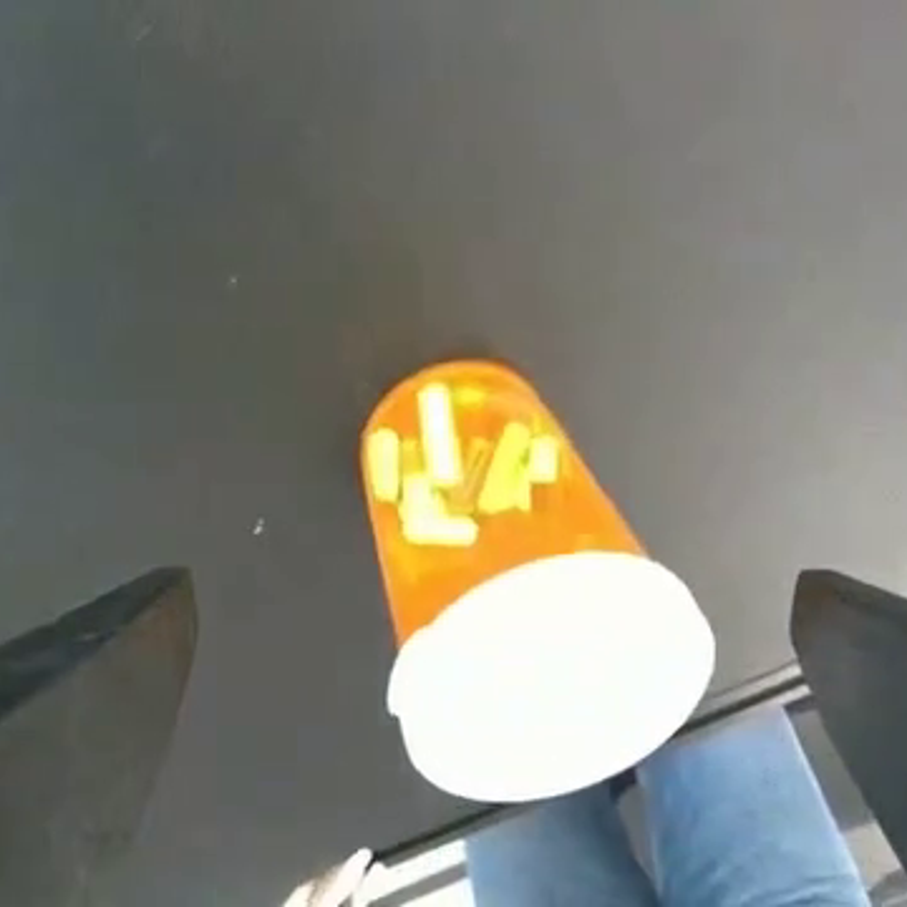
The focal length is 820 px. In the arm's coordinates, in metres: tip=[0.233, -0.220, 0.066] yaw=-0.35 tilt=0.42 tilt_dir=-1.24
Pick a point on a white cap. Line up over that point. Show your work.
White cap: at (550, 678)
Going straight down, the gripper lands at: (488, 577)
Error right in the image ≈ 0.006 m
Error up in the image ≈ -0.015 m
Image right, in the arm's axes = (cos(yaw), sin(yaw)) = (cos(-0.35), sin(-0.35)) = (0.939, -0.343)
Image up, in the arm's axes = (-sin(yaw), cos(yaw)) = (0.343, 0.939)
Move = error right × image right + error up × image up = 0.006 × (0.939, -0.343) + (-0.015) × (0.343, 0.939) = (0.000, -0.016) m
Target = tip + move = (0.233, -0.220) + (0.000, -0.016) = (0.233, -0.236) m
Length of the move = √(0.000² + (-0.016)²) = 0.016 m
Lined up already (within 0.02 m)? 0.016 < 0.02, so yes
